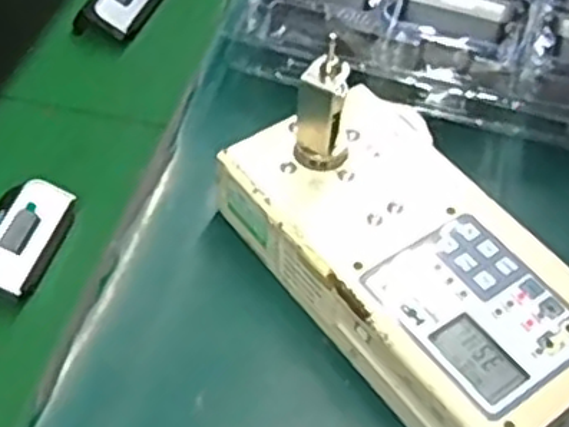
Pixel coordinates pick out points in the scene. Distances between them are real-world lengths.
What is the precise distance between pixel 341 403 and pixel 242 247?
11.7cm

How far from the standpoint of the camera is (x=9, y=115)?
0.58 meters

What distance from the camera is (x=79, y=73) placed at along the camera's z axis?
61.5 centimetres

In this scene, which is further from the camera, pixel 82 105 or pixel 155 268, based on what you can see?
pixel 82 105

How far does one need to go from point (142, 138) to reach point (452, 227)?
8.62 inches

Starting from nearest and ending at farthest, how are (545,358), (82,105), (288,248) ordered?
(545,358)
(288,248)
(82,105)

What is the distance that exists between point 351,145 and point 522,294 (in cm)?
13.1

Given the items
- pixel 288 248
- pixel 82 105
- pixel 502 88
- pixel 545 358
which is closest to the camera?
pixel 545 358

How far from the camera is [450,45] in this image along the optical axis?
52.8 centimetres

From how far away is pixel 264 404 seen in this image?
1.411ft

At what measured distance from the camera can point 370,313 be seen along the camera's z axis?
41.5cm

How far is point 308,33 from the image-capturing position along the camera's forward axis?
0.54m

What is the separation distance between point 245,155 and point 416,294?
0.13 m

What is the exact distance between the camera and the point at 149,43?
626 millimetres

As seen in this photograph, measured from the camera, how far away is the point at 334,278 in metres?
0.43

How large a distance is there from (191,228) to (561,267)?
21.1 centimetres

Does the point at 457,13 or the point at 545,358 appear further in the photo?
the point at 457,13

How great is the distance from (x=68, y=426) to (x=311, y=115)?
0.667ft

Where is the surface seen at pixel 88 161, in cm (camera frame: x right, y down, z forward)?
(-12.5, -3.3, 54.1)

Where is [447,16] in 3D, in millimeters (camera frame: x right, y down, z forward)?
(103, -124, 529)

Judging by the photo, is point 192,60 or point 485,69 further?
point 192,60

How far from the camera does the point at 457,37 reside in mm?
527

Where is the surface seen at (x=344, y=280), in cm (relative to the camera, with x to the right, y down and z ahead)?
(3.1, 3.4, 42.6)
